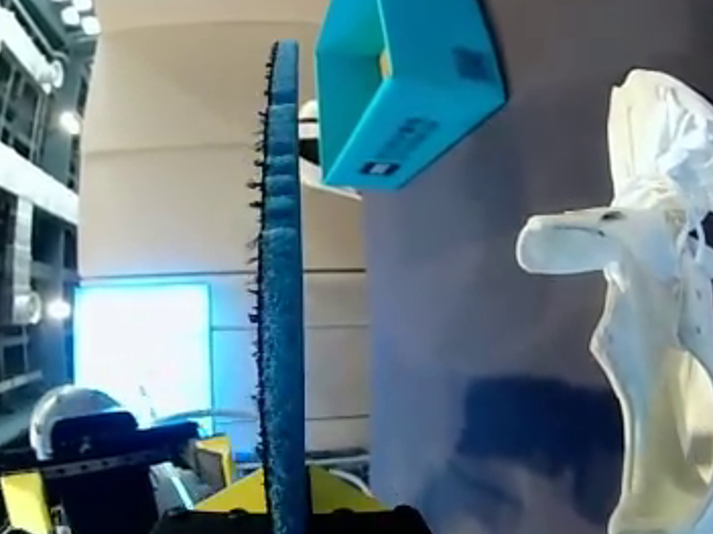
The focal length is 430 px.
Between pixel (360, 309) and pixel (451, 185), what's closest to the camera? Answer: pixel (451, 185)
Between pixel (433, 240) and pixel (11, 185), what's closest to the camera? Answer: pixel (433, 240)
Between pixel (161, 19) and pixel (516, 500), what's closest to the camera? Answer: pixel (516, 500)
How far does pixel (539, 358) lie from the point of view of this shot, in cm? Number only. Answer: 40.4
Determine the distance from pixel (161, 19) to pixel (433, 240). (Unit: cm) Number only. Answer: 224.8
